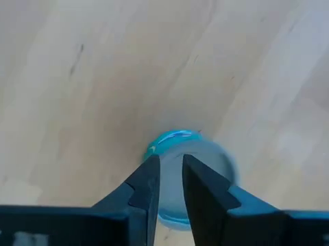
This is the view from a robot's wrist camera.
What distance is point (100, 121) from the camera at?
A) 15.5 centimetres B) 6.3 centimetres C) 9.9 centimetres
A)
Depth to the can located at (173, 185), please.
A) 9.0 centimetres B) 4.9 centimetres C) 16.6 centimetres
C)
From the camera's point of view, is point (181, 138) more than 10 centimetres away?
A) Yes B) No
A)
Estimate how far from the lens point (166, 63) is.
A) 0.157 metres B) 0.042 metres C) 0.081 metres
A)
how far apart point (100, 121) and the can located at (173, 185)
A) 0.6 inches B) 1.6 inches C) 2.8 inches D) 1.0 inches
C)
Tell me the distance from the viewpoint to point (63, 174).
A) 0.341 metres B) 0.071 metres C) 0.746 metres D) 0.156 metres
D)
